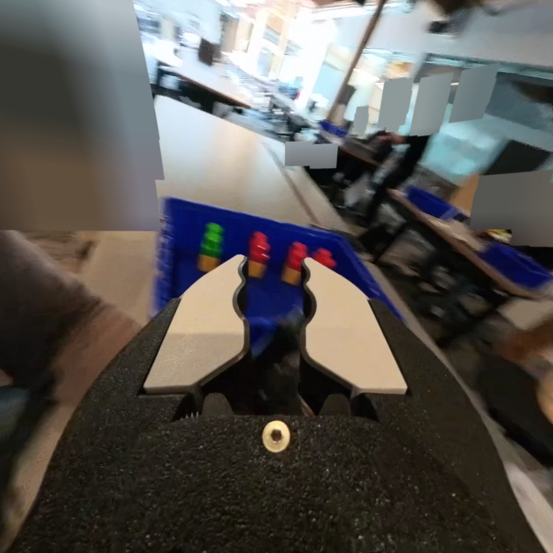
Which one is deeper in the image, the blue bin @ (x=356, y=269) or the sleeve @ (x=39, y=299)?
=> The blue bin
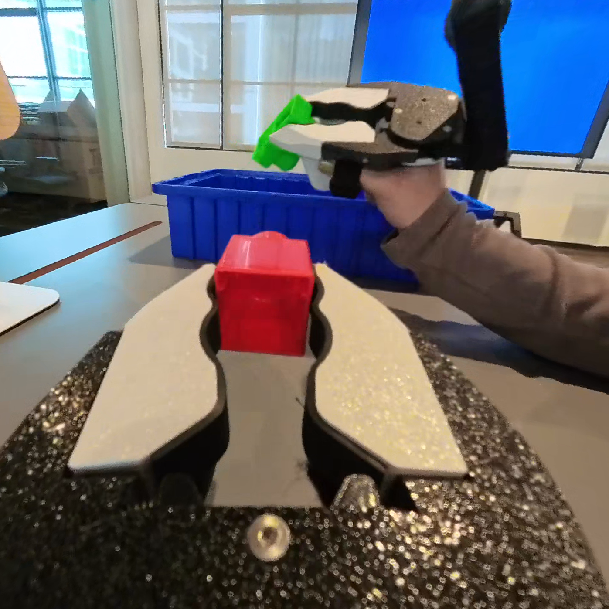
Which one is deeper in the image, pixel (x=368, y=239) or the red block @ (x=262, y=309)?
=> Pixel (x=368, y=239)
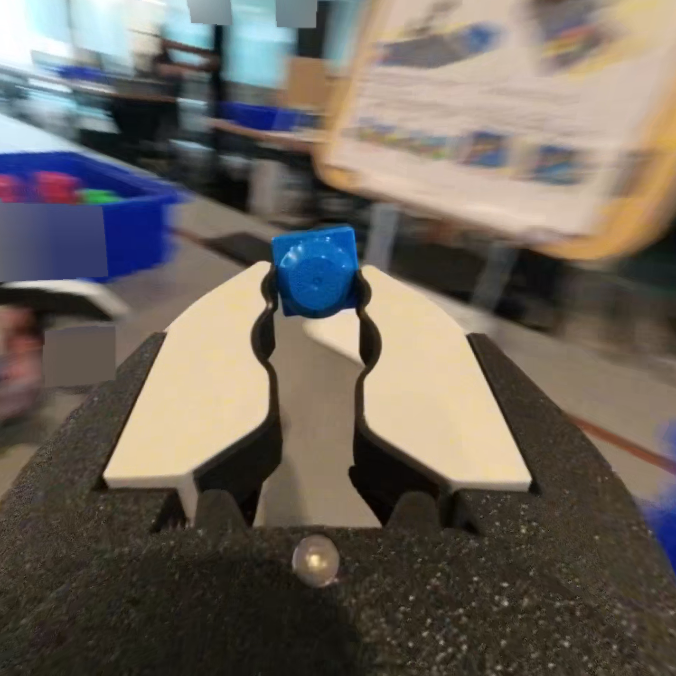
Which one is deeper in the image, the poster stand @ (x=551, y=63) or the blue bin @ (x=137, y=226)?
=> The blue bin
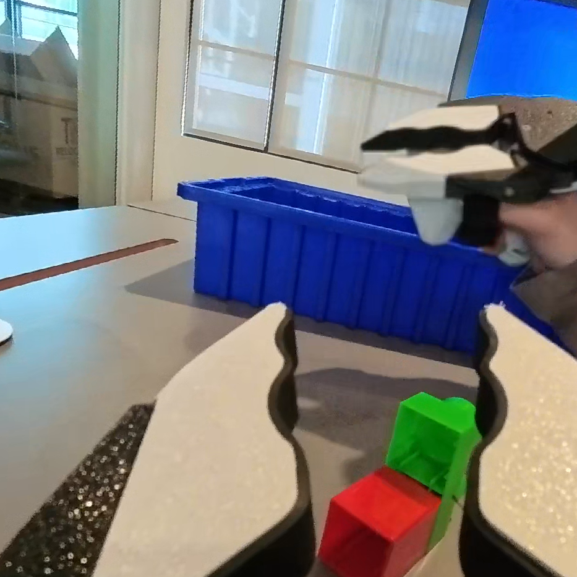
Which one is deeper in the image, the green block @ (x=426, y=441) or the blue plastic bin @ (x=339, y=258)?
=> The blue plastic bin
